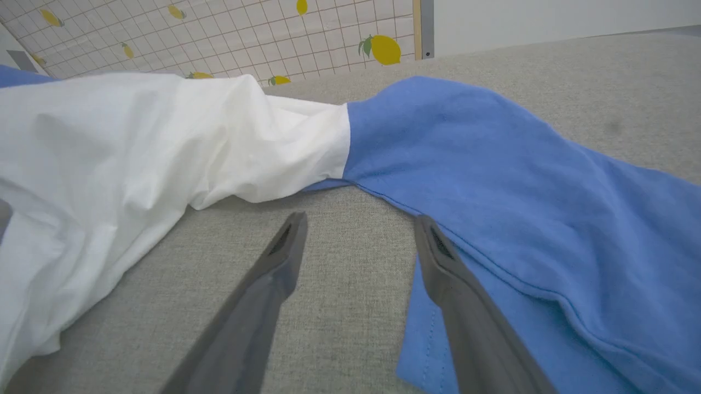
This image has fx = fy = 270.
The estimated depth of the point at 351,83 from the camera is 11.9 inches.
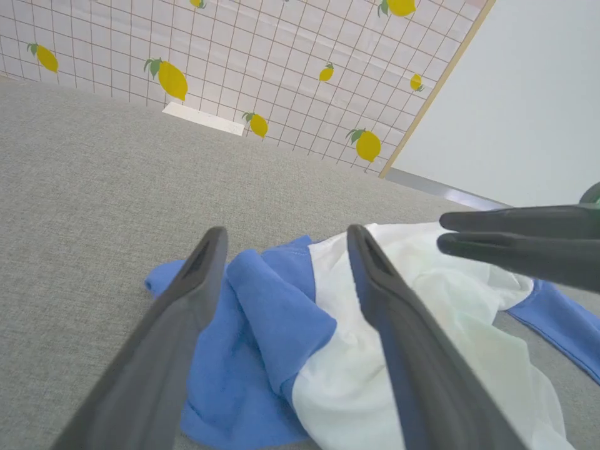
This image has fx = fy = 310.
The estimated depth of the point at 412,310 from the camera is 2.8 inches.
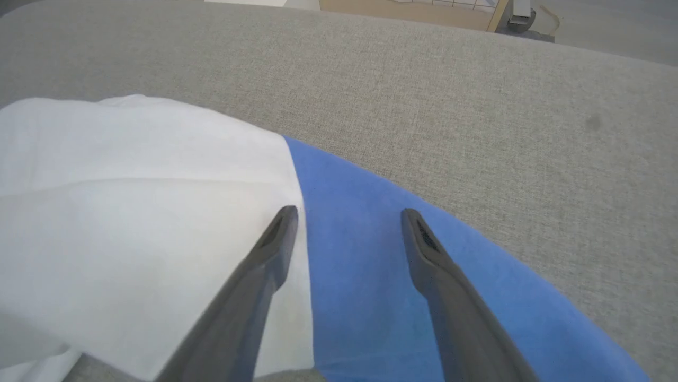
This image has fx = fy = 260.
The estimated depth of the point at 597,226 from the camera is 5.2 inches.
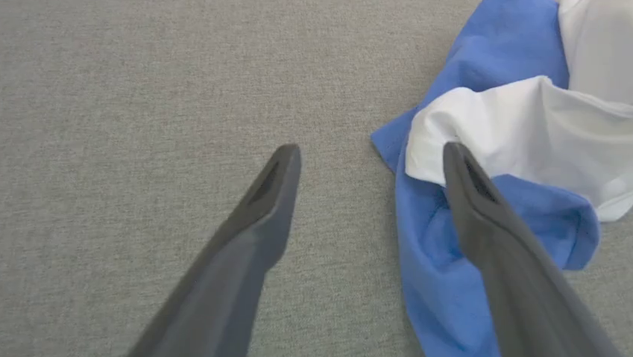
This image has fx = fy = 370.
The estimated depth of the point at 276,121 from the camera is 8.6 inches.
